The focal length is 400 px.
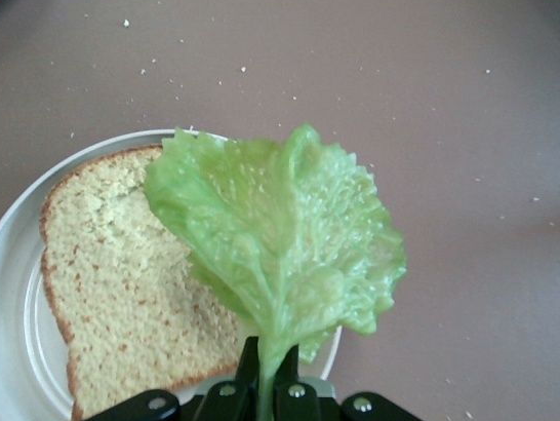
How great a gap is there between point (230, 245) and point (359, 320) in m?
0.06

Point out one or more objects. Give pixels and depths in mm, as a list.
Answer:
- toast slice (123,290): 221 mm

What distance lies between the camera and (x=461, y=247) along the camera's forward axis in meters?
0.27

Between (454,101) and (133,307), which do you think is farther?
(454,101)

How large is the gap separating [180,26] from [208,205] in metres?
0.21

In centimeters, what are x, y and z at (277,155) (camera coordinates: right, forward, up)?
(-0.1, 16.9, 2.3)

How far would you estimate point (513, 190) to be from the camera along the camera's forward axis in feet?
0.95

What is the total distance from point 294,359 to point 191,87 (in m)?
0.22

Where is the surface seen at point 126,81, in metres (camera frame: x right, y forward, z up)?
(-0.109, 0.288, 0.091)

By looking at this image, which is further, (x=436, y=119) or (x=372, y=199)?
(x=436, y=119)

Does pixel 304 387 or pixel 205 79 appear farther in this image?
pixel 205 79

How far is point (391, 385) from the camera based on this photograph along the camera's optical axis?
23.8cm

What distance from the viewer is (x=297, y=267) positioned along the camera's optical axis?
0.14 meters

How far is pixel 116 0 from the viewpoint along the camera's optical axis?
0.31 m

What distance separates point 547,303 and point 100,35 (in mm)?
373

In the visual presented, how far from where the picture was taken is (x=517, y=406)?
0.785ft

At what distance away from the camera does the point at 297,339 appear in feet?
0.45

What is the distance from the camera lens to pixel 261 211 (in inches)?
6.09
